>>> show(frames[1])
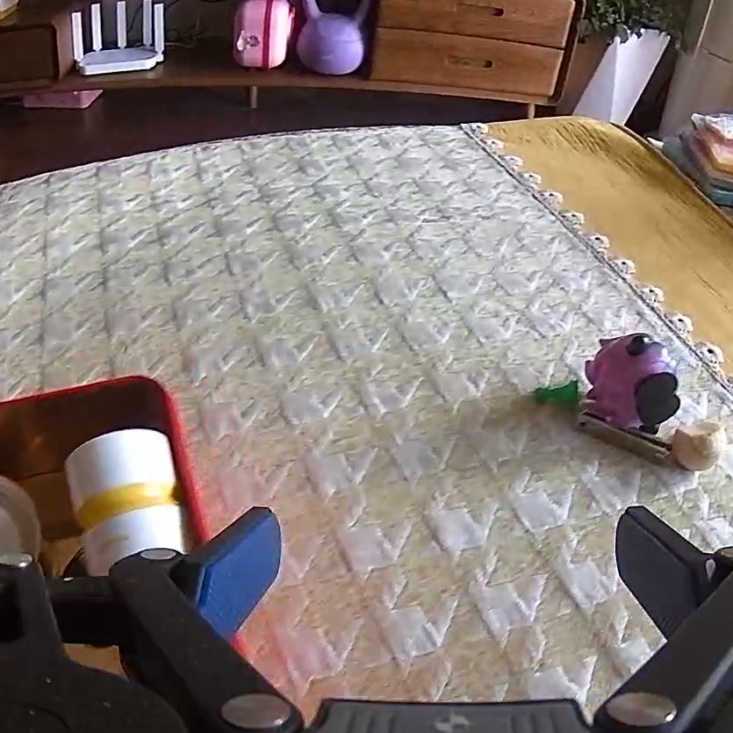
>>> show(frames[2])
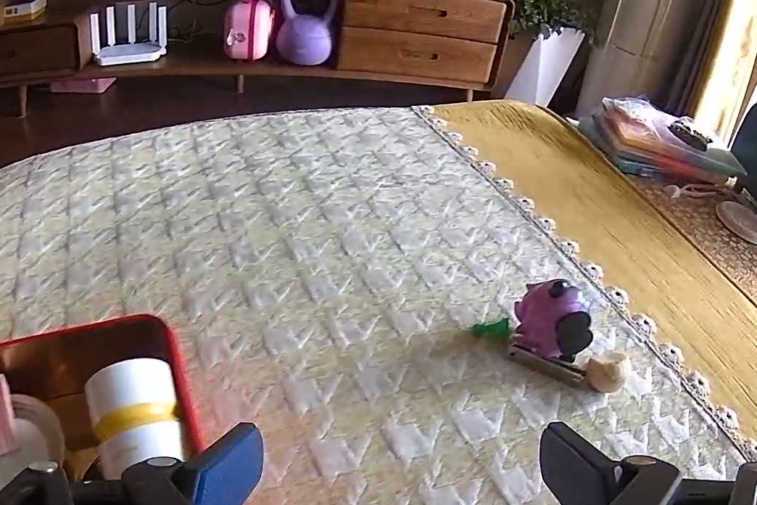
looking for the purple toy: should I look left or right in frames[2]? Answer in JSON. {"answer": "right"}
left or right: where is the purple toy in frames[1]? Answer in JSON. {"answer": "right"}
